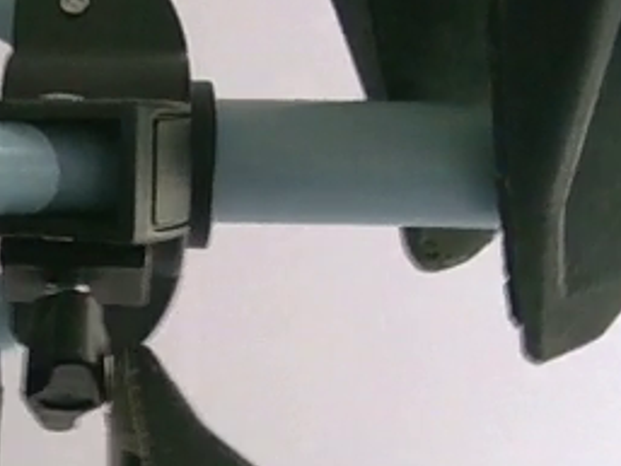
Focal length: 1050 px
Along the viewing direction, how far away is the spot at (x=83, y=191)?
5.3 in

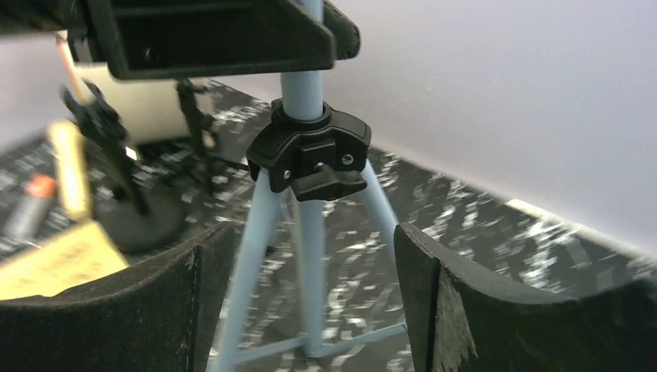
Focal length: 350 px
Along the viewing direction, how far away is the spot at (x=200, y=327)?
4.3 in

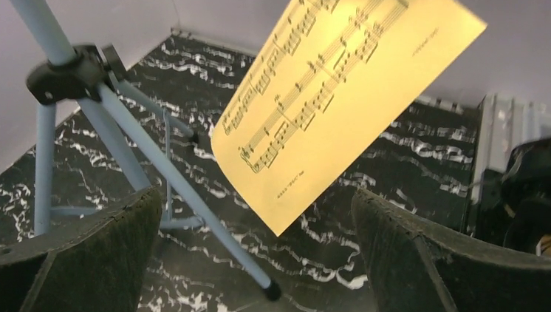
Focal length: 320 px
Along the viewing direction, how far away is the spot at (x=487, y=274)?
2.5 in

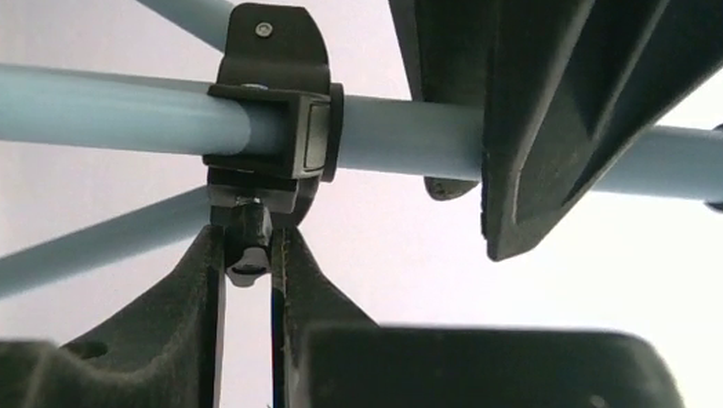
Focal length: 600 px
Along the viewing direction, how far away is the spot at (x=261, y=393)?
1.8 in

